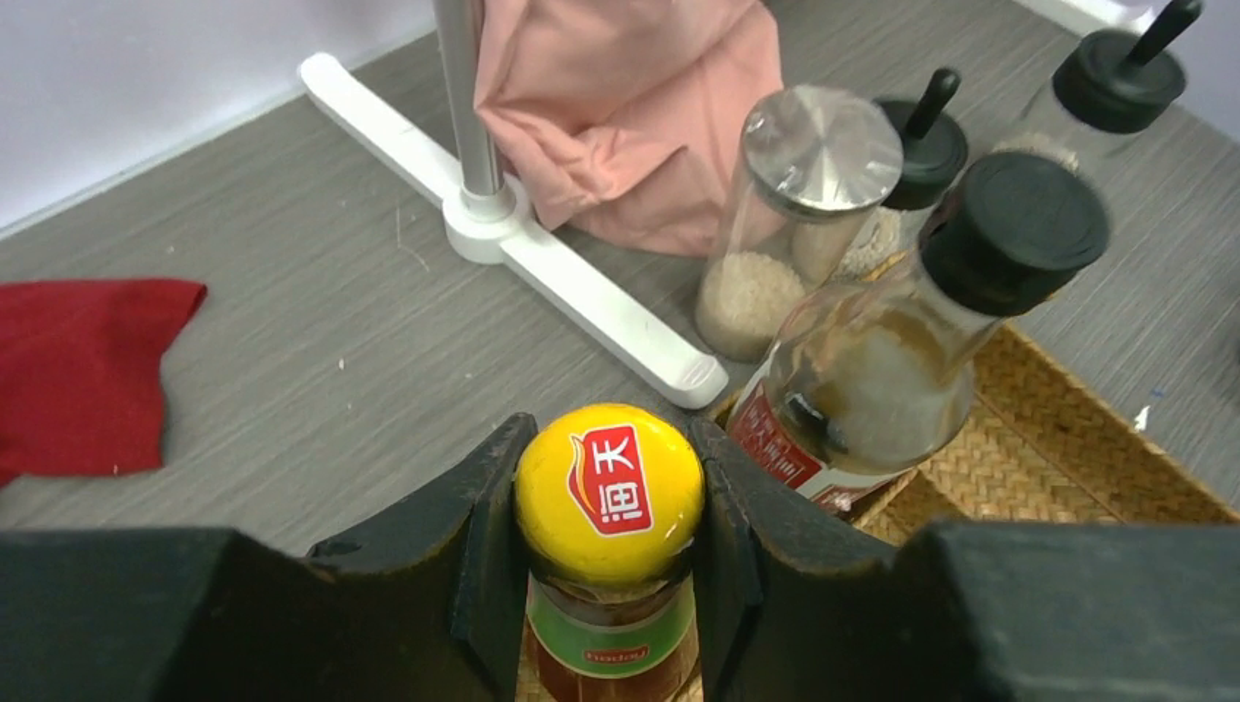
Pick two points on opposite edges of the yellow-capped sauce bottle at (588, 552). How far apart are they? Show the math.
Actual size: about 2.5 cm
Opposite edges: (532, 552), (687, 552)
Size in pixels = 687 - 532 = 155 px
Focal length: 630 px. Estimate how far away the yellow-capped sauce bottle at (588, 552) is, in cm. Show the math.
Distance = focal length * actual size / size in pixels = 630 * 2.5 / 155 = 10.2 cm
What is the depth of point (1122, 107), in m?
0.36
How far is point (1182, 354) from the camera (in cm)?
40.6
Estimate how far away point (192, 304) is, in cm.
37.7
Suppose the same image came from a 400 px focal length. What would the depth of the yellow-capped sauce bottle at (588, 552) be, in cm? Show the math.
Distance = focal length * actual size / size in pixels = 400 * 2.5 / 155 = 6.5 cm
